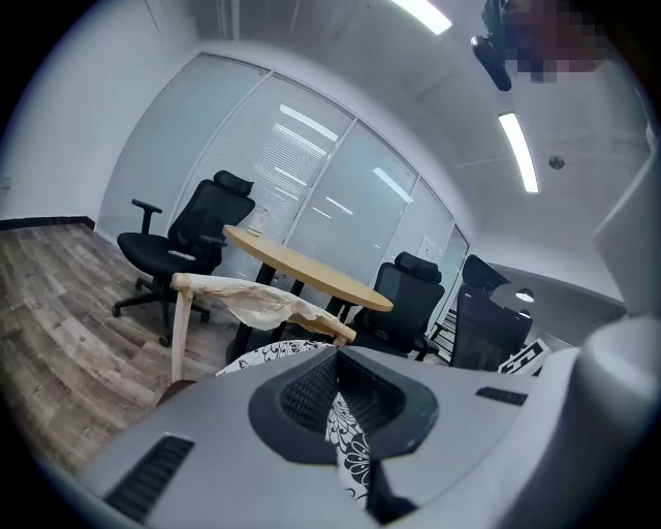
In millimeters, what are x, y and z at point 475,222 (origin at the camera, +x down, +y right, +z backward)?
(-888, 2896, -2439)

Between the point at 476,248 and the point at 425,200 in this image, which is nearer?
the point at 425,200

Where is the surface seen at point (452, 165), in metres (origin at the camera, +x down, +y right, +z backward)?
(-1.675, 2.000, -1.939)

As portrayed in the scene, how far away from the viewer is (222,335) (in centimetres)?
90.8

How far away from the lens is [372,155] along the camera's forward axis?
1.48 meters

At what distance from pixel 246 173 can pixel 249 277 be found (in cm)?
93.9

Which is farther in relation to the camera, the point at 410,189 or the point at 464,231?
the point at 464,231

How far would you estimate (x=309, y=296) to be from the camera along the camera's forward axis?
5.148 feet

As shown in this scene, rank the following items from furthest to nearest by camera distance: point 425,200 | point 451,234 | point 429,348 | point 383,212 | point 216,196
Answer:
point 451,234 > point 425,200 > point 383,212 > point 216,196 > point 429,348

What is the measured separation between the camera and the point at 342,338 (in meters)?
0.34

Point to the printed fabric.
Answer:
(347,446)

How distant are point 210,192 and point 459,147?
142.37 inches

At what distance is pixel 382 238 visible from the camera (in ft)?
5.65

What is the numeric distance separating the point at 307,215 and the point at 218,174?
84.1cm

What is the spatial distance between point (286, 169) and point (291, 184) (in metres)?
0.15

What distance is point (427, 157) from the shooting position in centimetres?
174.3

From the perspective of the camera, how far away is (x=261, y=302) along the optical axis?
0.30 metres

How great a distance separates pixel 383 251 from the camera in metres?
1.76
